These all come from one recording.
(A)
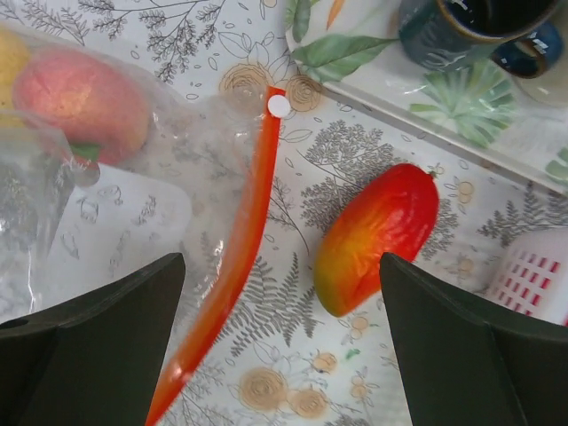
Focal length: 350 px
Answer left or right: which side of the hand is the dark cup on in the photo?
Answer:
right
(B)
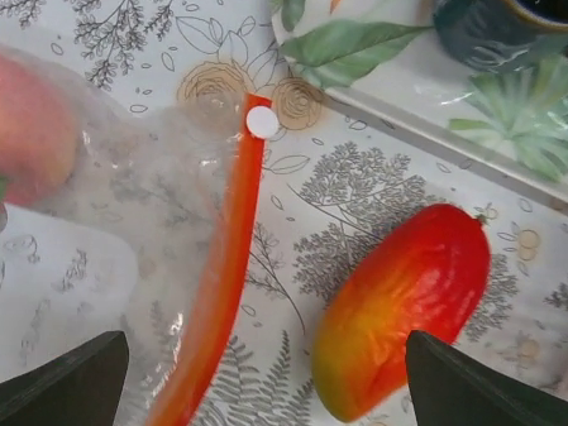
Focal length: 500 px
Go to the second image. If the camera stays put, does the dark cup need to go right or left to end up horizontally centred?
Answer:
left
